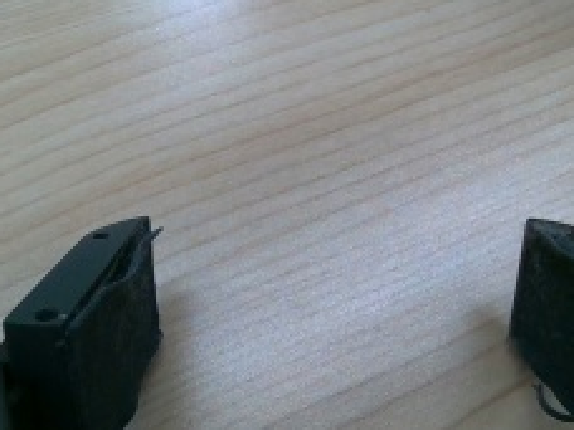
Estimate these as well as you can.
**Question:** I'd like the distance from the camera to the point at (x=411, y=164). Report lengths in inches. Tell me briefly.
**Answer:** Measured from the camera, the point at (x=411, y=164) is 4.9in away.

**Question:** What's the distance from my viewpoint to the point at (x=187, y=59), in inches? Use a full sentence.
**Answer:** Judging by eye, the point at (x=187, y=59) is 5.6in from the camera.

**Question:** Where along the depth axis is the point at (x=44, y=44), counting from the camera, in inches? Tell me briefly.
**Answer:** The point at (x=44, y=44) appears at a camera distance of 5.7in.

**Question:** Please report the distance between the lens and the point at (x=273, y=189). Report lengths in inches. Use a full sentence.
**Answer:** In this image, the depth of the point at (x=273, y=189) is roughly 4.8in.

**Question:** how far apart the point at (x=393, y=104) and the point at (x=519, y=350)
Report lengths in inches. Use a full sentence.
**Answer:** Measured point to point, the point at (x=393, y=104) and the point at (x=519, y=350) are 2.5in apart.

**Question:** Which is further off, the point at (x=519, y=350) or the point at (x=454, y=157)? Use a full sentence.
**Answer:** Between the point at (x=519, y=350) and the point at (x=454, y=157), the more distant from the lens is the point at (x=454, y=157).

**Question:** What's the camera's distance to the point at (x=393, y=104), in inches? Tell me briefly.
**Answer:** Measured from the camera, the point at (x=393, y=104) is 5.3in away.

